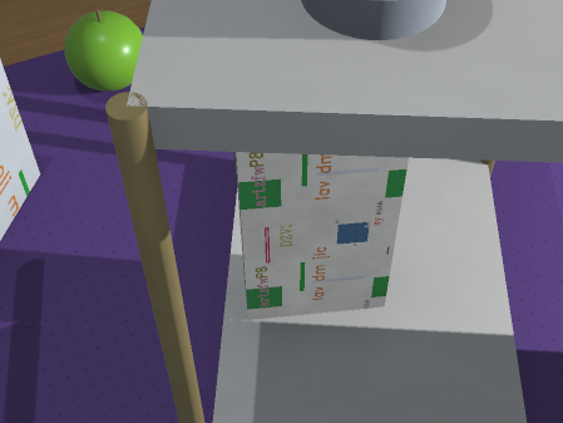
For this image, determine the depth of the surface at [14, 373]. Spell it out.
Fifty-four centimetres.

Estimate depth: the surface at [222, 422]. Spell it out.
Fifty centimetres.

Determine whether the surface at [405, 237] is positioned at a distance of less than 30 centimetres from the camera. True or false?
False.

Which one is closer to the lens, the surface at [262, 264] or the surface at [261, 19], in this image?
The surface at [261, 19].

Is the surface at [489, 402] more distant from the camera than 20 centimetres? True or false?
True.

From where this photo was taken, how far away is the surface at [429, 270]? Spell it out.
Fifty-seven centimetres.

Give an estimate of the distance between the surface at [222, 422] and the surface at [14, 373]. Spell it out.
Fifteen centimetres.

